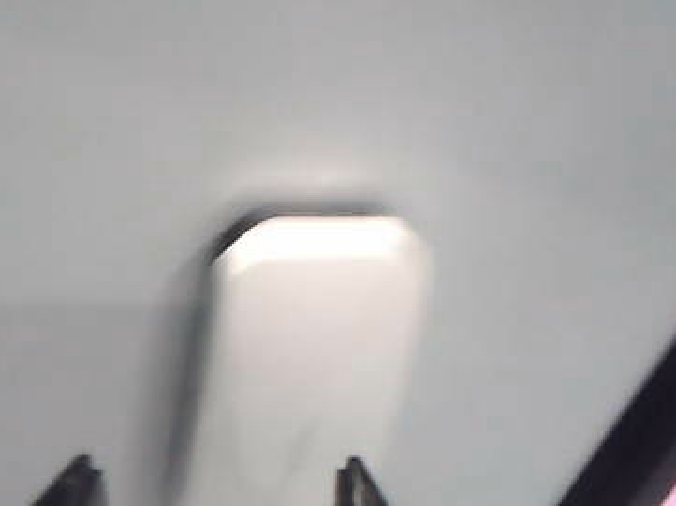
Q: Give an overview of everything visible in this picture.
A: A blurry, pale object with a rounded, brightly lit end sits near the middle against a plain grey surface. Two dark tips, likely the gripper's fingers, poke in at the bottom edge. A black diagonal shape with a bit of pink beside it is at the lower right.
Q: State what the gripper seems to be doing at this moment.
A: It seems to be reaching toward or handling a pale, rounded object, though the blur makes the exact task unclear.
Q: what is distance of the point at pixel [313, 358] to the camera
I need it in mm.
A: 268 millimeters.
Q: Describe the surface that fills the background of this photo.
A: It is a plain, smooth, light grey surface.
